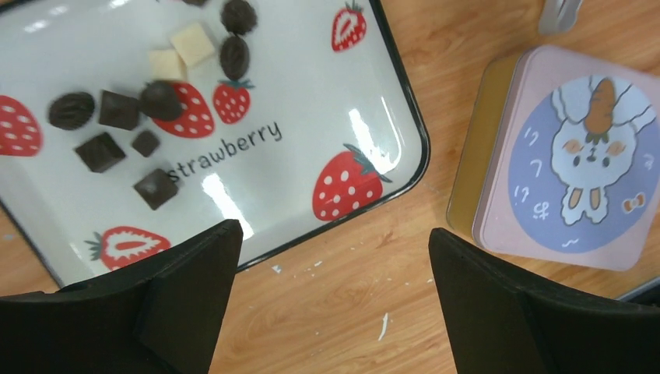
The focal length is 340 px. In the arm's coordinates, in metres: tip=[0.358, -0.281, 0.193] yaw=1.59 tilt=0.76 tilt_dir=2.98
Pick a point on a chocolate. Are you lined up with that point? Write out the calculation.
Chocolate: pixel (118, 109)
Where the gripper would land if lowered vertically: (306, 185)
Offset right in the picture ≈ -0.153 m
Offset up in the picture ≈ 0.064 m
Picture right, in the arm's axes = (cos(yaw), sin(yaw)) = (cos(1.59), sin(1.59)) = (-0.019, 1.000)
Picture up, in the arm's axes = (-sin(yaw), cos(yaw)) = (-1.000, -0.019)
Move = offset right × picture right + offset up × picture up = -0.153 × (-0.019, 1.000) + 0.064 × (-1.000, -0.019) = (-0.061, -0.154) m
New position = tip + move = (0.358, -0.281) + (-0.061, -0.154) = (0.297, -0.435) m
Length of the move = √((-0.061)² + (-0.154)²) = 0.166 m
Lined up (within 0.02 m)? 0.166 ≥ 0.02, so no
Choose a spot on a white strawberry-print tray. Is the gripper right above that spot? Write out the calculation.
White strawberry-print tray: pixel (312, 86)
Where the gripper would land if lowered vertically: (306, 185)
Offset right in the picture ≈ 0.004 m
Offset up in the picture ≈ 0.091 m
Picture right, in the arm's axes = (cos(yaw), sin(yaw)) = (cos(1.59), sin(1.59)) = (-0.019, 1.000)
Picture up, in the arm's axes = (-sin(yaw), cos(yaw)) = (-1.000, -0.019)
Move = offset right × picture right + offset up × picture up = 0.004 × (-0.019, 1.000) + 0.091 × (-1.000, -0.019) = (-0.091, 0.002) m
New position = tip + move = (0.358, -0.281) + (-0.091, 0.002) = (0.267, -0.279) m
Length of the move = √((-0.091)² + 0.002²) = 0.091 m
Lined up (within 0.02 m)? 0.091 ≥ 0.02, so no
